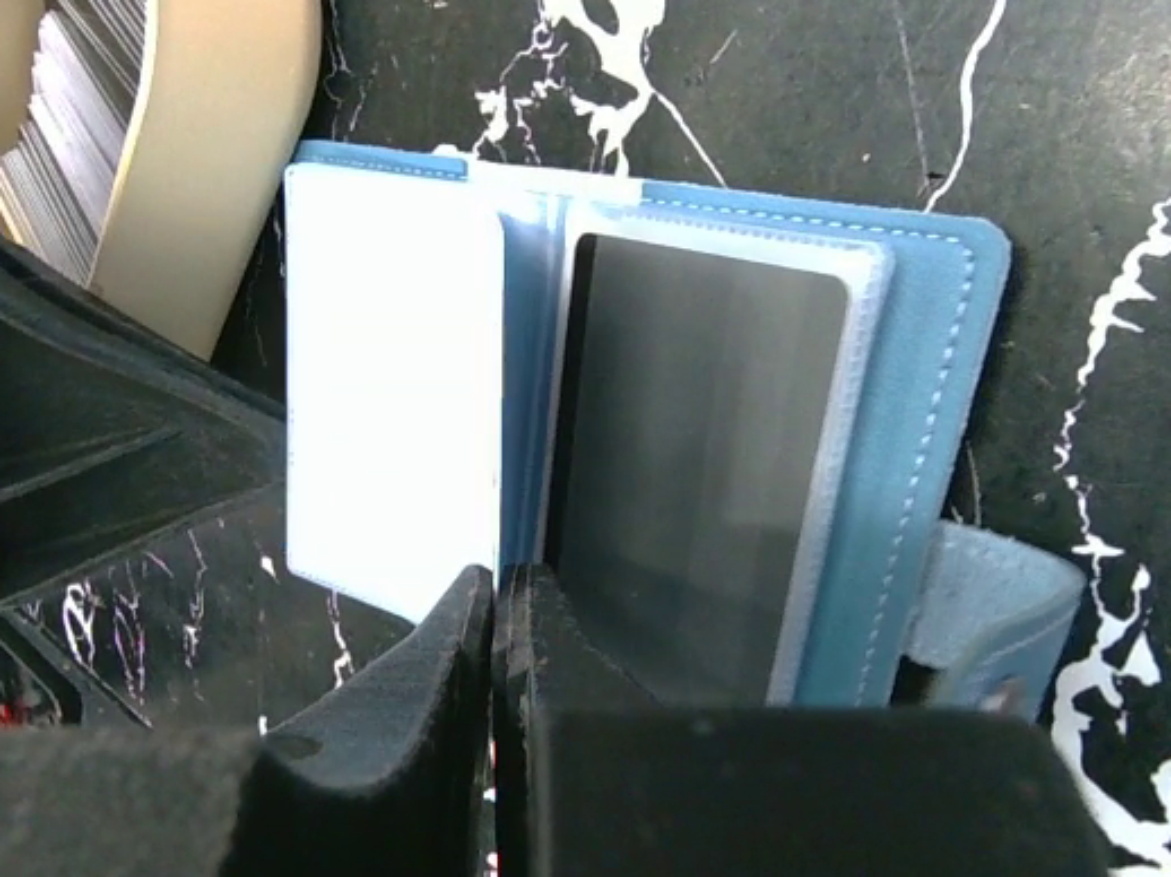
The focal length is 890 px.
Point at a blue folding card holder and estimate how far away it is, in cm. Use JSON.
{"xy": [435, 267], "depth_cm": 17.3}
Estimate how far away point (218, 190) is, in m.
0.19
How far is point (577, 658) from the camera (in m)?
0.10
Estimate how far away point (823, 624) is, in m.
0.14
